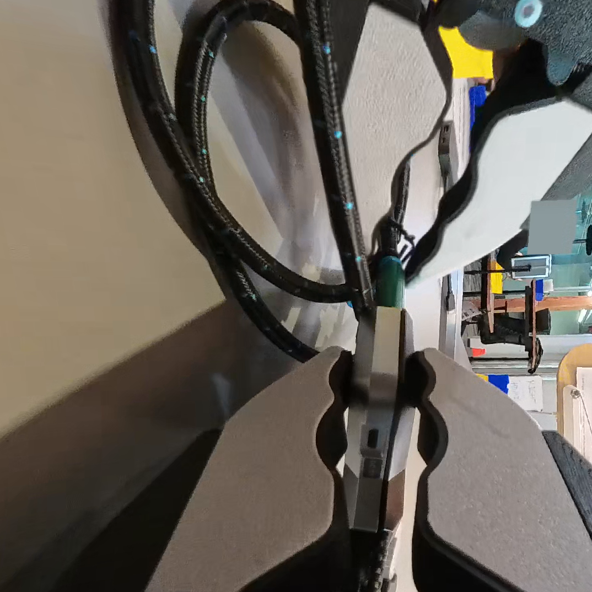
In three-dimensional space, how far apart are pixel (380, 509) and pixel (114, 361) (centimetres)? I get 7.9 cm.
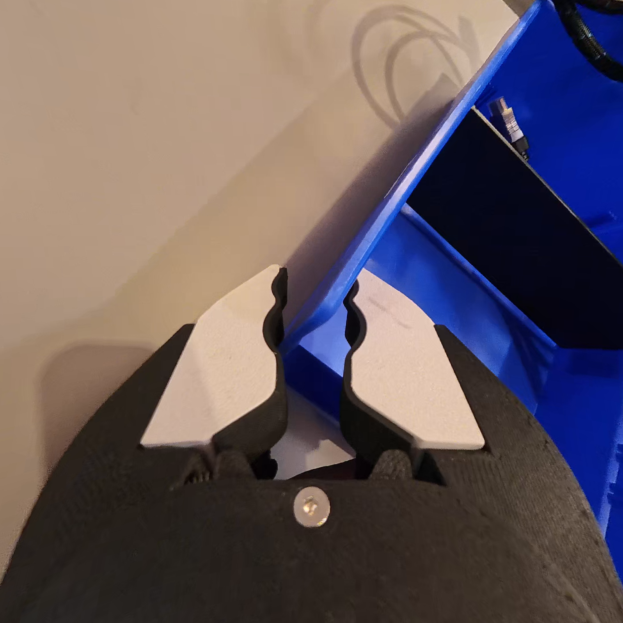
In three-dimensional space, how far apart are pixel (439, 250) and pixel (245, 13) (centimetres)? I get 21.1 cm.
